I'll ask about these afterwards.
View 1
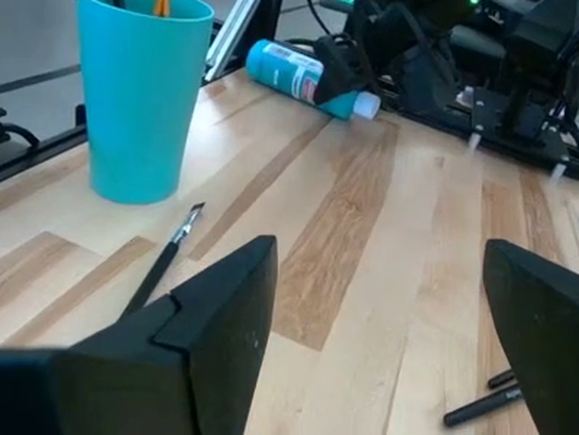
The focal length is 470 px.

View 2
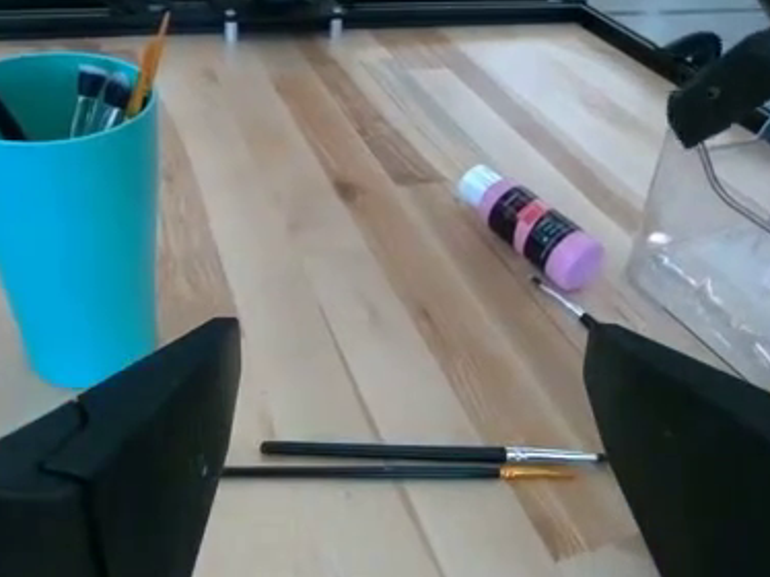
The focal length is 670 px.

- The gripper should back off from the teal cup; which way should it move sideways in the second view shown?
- right
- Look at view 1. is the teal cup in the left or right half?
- left
